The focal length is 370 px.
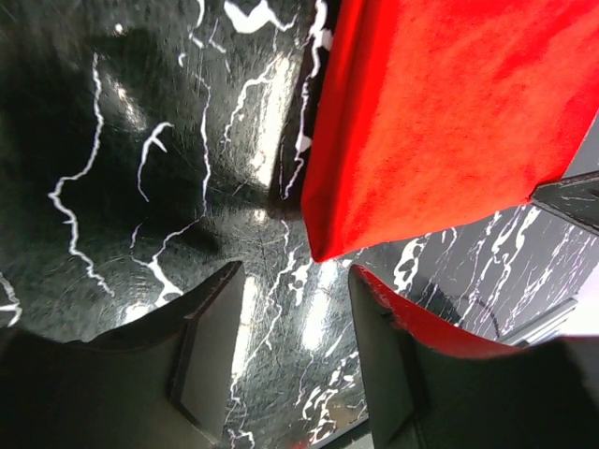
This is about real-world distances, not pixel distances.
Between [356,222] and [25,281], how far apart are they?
4.64 inches

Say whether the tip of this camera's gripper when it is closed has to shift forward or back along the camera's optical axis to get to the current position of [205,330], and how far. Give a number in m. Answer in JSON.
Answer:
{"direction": "back", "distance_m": 0.059}

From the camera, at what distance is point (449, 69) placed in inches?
5.82

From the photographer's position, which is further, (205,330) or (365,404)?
(365,404)

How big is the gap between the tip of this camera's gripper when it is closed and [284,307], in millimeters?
51

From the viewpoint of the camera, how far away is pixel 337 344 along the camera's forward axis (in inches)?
9.71

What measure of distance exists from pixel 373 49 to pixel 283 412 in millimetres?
232

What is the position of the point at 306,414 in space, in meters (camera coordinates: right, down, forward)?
(0.004, 0.142, 0.275)

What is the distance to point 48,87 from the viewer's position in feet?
0.306

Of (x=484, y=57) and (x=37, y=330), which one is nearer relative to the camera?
(x=37, y=330)

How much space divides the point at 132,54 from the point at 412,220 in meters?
0.135

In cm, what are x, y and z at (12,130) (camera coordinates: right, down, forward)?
(-7.5, -2.5, 9.4)

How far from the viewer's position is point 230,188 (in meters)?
0.139

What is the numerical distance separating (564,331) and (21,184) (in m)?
0.918

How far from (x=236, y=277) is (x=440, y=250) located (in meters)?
0.180

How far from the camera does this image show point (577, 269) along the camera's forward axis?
55.8 centimetres

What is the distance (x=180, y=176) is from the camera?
0.126 metres

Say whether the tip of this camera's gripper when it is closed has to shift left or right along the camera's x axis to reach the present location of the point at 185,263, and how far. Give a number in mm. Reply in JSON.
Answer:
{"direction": "left", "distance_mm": 44}

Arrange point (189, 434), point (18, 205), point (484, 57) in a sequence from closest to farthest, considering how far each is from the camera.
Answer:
1. point (189, 434)
2. point (18, 205)
3. point (484, 57)

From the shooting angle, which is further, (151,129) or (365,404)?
(365,404)

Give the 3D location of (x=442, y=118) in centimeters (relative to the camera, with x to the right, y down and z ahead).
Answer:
(6.2, -4.8, 15.9)

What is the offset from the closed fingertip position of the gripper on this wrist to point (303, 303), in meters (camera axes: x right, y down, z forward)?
(0.003, 0.023, 0.053)

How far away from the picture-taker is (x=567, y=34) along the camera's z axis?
0.618 feet

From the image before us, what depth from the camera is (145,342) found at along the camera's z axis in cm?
7.1

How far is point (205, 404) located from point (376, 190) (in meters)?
0.102

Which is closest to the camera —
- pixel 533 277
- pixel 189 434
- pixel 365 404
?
pixel 189 434

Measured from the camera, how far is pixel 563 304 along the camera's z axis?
639 millimetres
